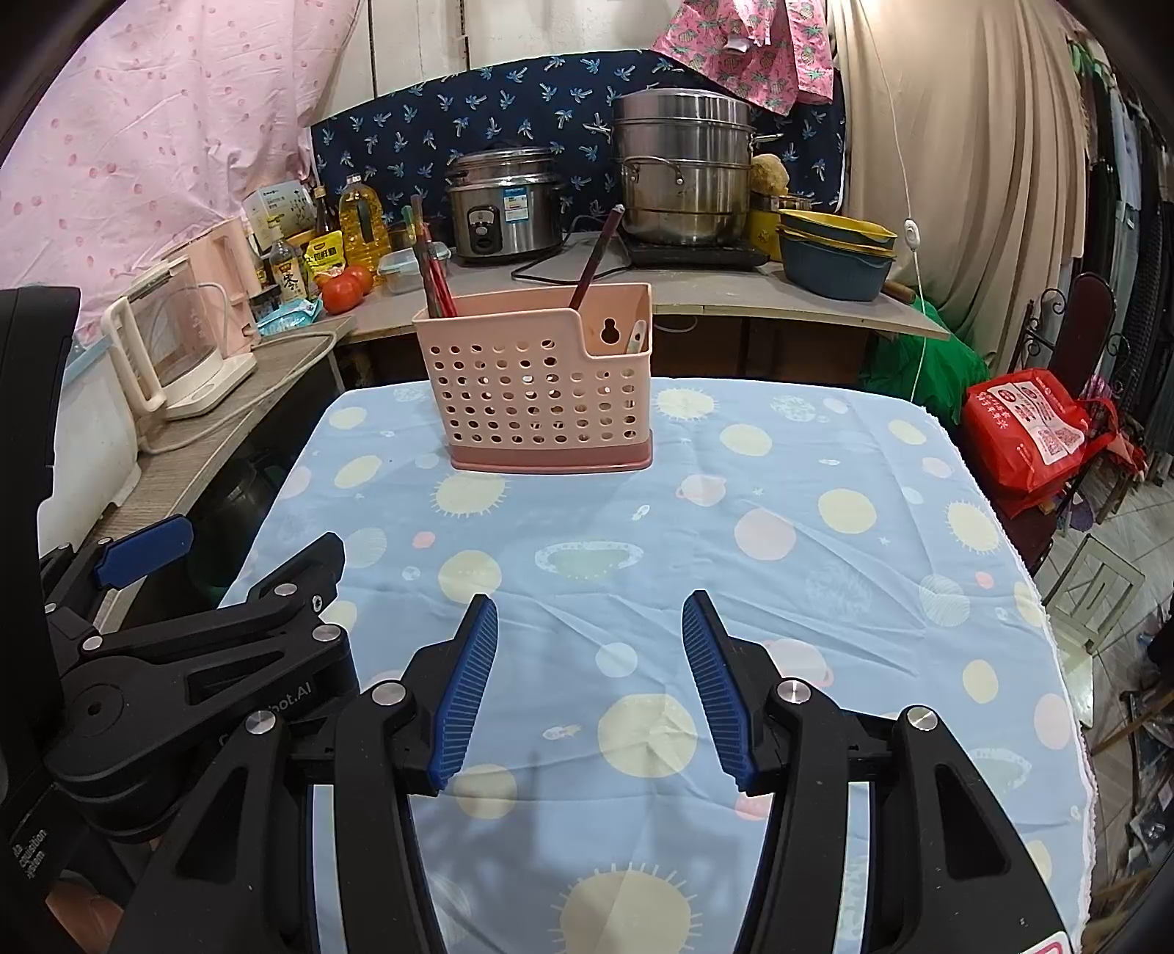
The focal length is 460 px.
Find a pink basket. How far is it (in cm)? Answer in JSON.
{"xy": [540, 385], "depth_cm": 34.9}
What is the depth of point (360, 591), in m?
0.31
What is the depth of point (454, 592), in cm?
30.7
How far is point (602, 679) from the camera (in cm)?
25.1
